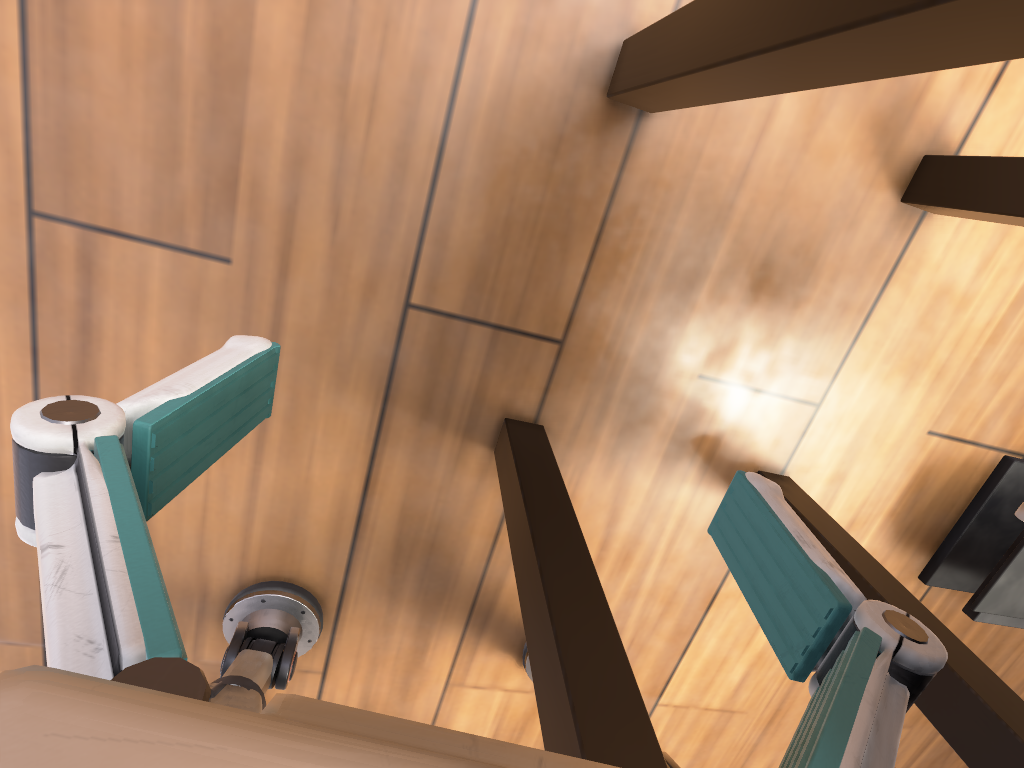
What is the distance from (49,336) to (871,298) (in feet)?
2.34

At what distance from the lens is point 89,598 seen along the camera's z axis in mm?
76

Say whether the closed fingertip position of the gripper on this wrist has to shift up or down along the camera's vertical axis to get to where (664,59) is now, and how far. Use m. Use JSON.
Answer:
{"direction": "up", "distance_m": 0.204}

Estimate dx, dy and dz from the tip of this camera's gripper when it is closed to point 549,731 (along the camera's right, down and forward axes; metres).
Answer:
(0.020, 0.152, 0.096)

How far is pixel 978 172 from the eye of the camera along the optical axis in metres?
0.41

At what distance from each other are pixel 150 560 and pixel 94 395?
1.602 ft

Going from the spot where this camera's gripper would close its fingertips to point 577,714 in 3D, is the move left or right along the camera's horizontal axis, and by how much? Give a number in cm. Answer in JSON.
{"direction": "right", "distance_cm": 3.1}

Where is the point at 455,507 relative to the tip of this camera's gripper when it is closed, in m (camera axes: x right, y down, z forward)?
(-0.055, 0.107, 0.379)

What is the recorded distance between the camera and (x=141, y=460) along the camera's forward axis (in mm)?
110

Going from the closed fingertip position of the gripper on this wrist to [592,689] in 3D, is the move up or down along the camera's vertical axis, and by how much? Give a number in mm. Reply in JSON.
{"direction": "down", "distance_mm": 129}

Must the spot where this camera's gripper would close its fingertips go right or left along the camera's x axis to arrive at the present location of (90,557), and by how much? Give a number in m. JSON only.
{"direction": "left", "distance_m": 0.061}

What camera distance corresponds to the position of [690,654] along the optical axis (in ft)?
2.23

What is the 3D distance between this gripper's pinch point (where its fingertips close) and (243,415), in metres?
0.07

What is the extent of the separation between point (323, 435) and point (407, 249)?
189 millimetres

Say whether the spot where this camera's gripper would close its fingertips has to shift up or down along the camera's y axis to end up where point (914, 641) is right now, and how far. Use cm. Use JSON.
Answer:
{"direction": "down", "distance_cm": 3.5}

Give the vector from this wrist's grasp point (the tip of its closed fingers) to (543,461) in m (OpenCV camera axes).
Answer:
(0.028, 0.047, 0.285)

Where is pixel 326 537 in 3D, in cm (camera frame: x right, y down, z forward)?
(-18.6, 15.4, 54.7)

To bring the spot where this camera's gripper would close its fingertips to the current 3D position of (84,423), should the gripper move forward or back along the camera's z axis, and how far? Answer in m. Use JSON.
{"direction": "back", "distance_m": 0.071}

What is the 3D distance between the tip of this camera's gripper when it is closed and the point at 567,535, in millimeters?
220

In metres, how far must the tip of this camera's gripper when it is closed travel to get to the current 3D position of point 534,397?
0.34
